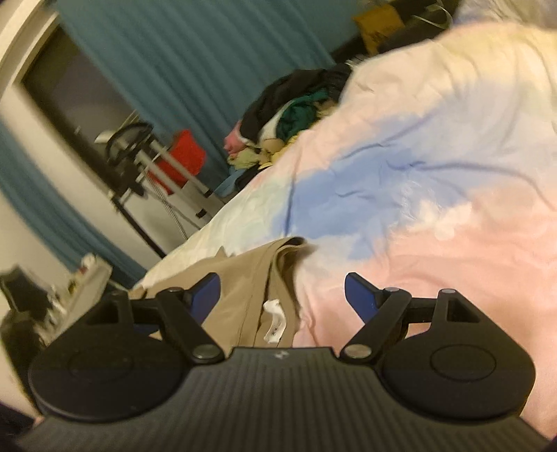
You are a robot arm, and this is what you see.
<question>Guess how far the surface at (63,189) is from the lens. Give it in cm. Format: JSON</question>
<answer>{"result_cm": 143.0}</answer>
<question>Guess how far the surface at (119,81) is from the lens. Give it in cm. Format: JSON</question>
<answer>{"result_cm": 116.3}</answer>
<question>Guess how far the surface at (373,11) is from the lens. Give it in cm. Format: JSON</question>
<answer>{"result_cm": 104.9}</answer>
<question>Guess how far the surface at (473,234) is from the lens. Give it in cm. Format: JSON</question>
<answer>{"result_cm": 18.3}</answer>
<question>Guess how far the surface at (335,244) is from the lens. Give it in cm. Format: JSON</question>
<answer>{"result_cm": 30.5}</answer>
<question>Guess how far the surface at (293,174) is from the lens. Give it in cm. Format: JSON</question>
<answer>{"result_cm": 49.0}</answer>
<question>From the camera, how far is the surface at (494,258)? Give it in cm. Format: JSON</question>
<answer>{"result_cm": 15.5}</answer>
